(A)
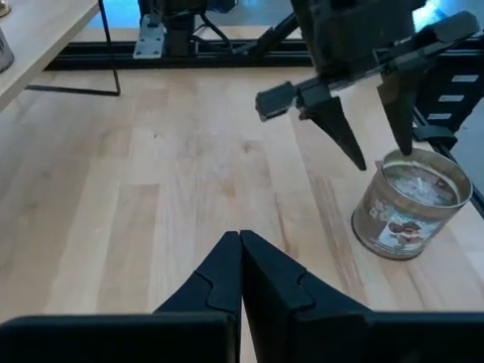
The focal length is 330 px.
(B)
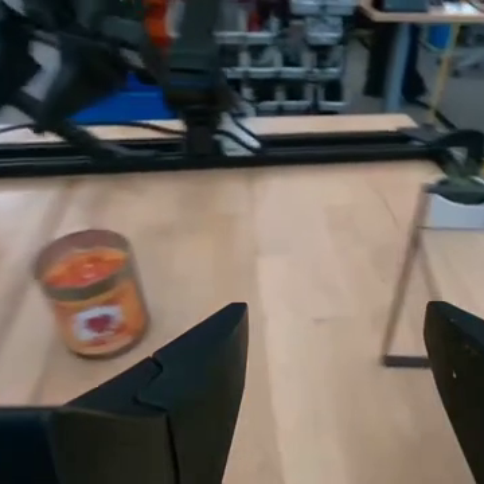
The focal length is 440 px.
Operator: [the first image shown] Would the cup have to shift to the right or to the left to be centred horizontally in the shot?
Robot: Left.
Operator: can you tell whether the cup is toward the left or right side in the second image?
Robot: Left.
